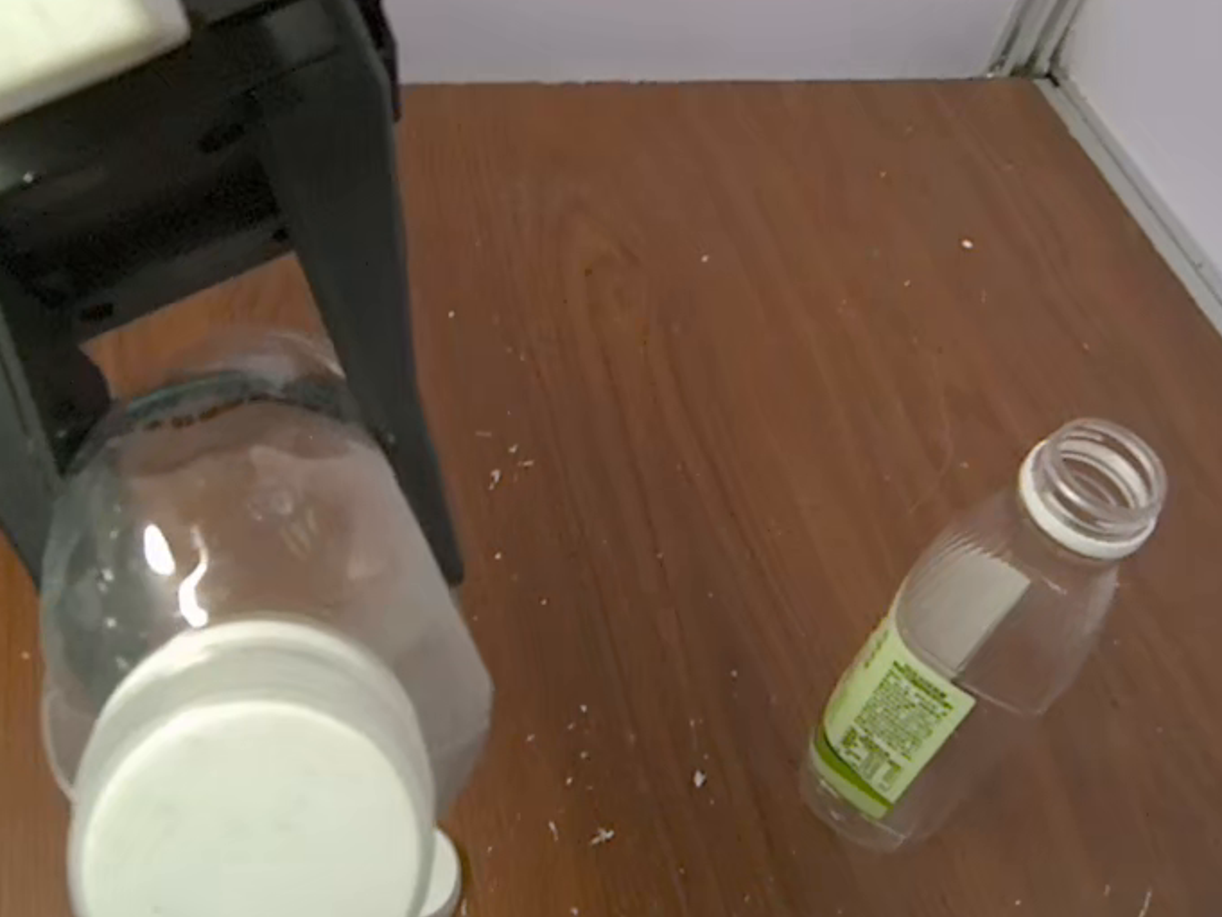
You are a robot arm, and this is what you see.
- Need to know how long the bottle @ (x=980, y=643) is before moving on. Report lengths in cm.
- 18.5 centimeters.
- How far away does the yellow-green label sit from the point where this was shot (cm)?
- 43.3 centimeters.
